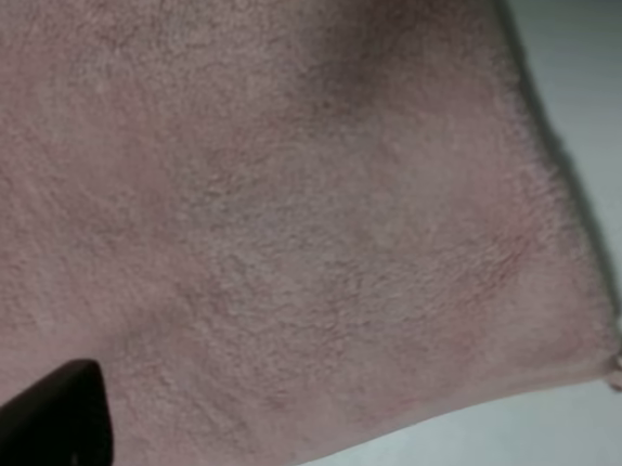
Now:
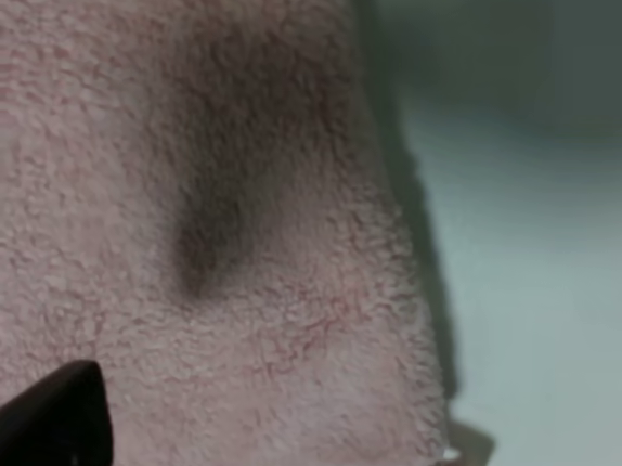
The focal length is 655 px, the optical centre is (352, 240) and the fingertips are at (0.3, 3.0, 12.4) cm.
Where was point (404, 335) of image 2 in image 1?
[573, 256]
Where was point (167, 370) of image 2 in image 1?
[404, 312]
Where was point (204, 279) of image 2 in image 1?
[423, 241]
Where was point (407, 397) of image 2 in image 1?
[583, 304]
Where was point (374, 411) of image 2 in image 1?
[559, 320]
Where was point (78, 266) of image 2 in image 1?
[342, 243]
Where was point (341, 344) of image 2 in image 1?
[527, 270]
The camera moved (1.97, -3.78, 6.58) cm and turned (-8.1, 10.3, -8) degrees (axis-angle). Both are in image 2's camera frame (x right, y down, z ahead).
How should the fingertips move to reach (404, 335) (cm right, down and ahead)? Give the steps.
Same point in image 1: (573, 256)
Lens distortion: small
With the camera's turn undone = (573, 256) rotated by (8.1, -10.3, 8) degrees = (451, 186)
Parallax in y = 186 − 335 = -149 px
Pixels from centre = 186 − 240 = -54 px
Depth = (focal length × move down − pixels from centre × move ahead) / parallax = (655 × (-3.78) − (-54) × 6.58) / (-149) = (-2475.9 − (-355.32)) / (-149) = -2120.58 / (-149) = 14.2 cm
Right of the camera = (x − centre x) × depth / focal length = (404 − 352) × 14.2 / 655 = 1.1 cm
Down from the camera = (y − centre y) × depth / focal length = (335 − 240) × 14.2 / 655 = 2.1 cm
From the fingertips = (right, down, depth) − fingertips = (1.1, 2.1, 14.2) − (0.3, 3.0, 12.4) = (0.8, -0.9, 1.8) cm
Between the fingers? no
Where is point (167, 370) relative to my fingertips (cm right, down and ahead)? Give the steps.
Same point in image 1: (404, 312)
Lens distortion: small
With the camera's turn undone = (404, 312) rotated by (8.1, -10.3, 8) degrees = (282, 218)
Parallax in y = 218 − 370 = -152 px
Pixels from centre = 218 − 240 = -22 px
Depth = (focal length × move down − pixels from centre × move ahead) / parallax = (655 × (-3.78) − (-22) × 6.58) / (-152) = (-2475.9 − (-144.76)) / (-152) = -2331.14 / (-152) = 15.3 cm
Right of the camera = (x − centre x) × depth / focal length = (167 − 352) × 15.3 / 655 = -4.3 cm
Down from the camera = (y − centre y) × depth / focal length = (370 − 240) × 15.3 / 655 = 3.0 cm
From the fingertips = (right, down, depth) − fingertips = (-4.3, 3.0, 15.3) − (0.3, 3.0, 12.4) = (-4.6, 0.0, 2.9) cm
Between the fingers? no
